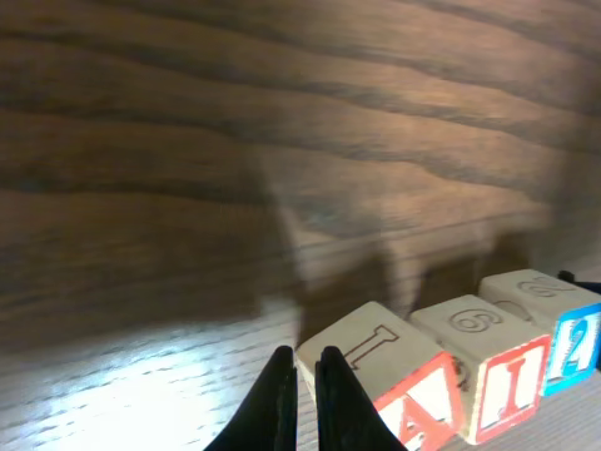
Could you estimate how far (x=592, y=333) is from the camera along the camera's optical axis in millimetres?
135

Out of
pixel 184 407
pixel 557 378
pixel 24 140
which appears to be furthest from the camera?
pixel 557 378

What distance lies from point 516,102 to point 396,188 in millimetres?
54

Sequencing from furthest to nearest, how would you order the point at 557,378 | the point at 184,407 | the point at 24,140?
the point at 557,378
the point at 184,407
the point at 24,140

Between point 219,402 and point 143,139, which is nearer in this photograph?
point 143,139

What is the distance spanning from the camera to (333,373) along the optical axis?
0.262 feet

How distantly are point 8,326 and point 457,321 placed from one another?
0.384ft

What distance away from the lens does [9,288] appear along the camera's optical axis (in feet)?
0.260

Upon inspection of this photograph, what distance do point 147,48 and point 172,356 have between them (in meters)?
0.069

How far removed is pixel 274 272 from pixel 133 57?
0.058 meters

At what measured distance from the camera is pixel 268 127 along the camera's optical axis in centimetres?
9.5

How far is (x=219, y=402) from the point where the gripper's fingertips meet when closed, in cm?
2.9

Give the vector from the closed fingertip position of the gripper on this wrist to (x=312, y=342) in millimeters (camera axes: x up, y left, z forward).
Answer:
(1, -4, 18)

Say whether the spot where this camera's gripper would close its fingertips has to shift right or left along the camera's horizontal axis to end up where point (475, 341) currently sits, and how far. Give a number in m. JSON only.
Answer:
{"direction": "right", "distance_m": 0.051}

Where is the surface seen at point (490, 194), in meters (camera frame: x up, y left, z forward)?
(0.010, -0.064, 0.137)

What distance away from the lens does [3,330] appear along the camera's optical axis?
80 millimetres

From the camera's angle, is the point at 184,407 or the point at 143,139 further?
the point at 184,407

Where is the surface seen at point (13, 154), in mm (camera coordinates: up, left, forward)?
(13, 53, 74)

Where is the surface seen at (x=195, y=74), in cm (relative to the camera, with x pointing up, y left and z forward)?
(3.1, 2.2, 8.5)

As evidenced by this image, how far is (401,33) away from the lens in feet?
0.343

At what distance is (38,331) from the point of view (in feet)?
0.274

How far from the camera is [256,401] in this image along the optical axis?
0.069 metres

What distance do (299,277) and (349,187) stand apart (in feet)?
0.091

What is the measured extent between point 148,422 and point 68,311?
36 mm

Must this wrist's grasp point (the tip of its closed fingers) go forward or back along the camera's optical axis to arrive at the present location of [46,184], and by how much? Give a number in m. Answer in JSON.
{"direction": "back", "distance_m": 0.018}

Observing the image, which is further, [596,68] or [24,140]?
[596,68]

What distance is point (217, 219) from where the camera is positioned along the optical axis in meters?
0.095
